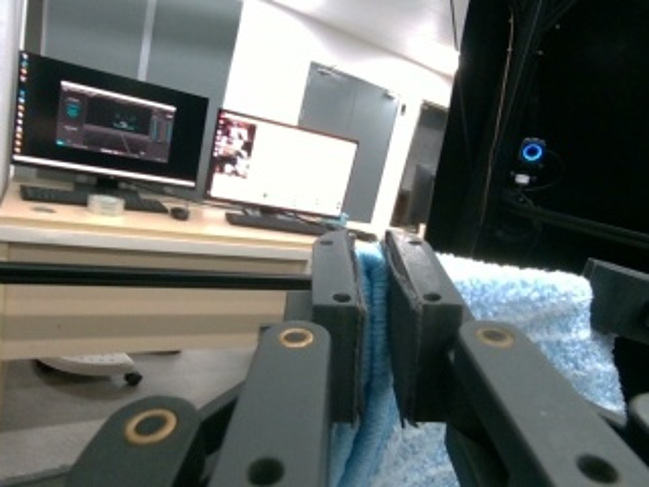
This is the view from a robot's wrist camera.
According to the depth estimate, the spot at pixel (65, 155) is 1.48 meters from the camera.
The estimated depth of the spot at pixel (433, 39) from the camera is 4.88 meters.
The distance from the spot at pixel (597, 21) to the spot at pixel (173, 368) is 2.03 meters.
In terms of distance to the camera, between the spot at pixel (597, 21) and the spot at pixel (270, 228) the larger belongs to the spot at pixel (270, 228).
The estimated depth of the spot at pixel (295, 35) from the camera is 4.54 meters.
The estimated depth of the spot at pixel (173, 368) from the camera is 1.95 meters.
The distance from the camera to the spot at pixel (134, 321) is 1.37 meters.
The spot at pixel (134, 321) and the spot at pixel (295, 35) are 3.98 meters apart.
